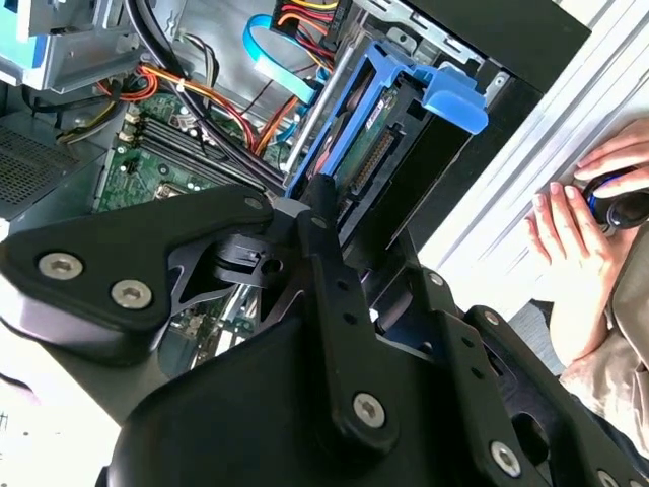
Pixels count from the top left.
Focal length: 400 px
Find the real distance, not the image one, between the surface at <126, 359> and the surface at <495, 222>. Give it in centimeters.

That's roughly 45 cm.

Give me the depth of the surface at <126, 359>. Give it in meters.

It's roughly 0.07 m from the lens.

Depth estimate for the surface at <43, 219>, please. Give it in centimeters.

Approximately 33 cm.

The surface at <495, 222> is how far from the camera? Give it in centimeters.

The camera is 46 cm from the surface at <495, 222>.

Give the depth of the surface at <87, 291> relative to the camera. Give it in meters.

It's about 0.06 m away.

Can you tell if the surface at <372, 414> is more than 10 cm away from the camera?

No.

